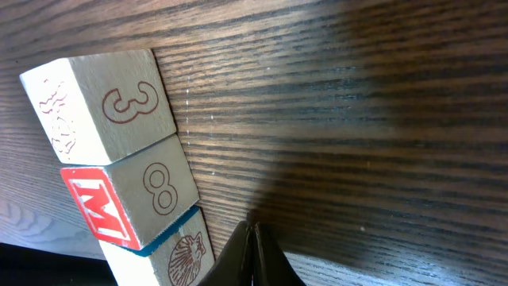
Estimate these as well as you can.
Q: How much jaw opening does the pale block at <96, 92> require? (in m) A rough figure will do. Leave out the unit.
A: 0.04
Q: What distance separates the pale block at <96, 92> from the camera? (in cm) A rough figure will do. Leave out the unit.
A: 7
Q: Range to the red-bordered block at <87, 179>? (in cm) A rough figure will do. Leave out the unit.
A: 8
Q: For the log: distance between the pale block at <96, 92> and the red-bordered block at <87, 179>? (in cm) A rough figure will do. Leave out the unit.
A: 3
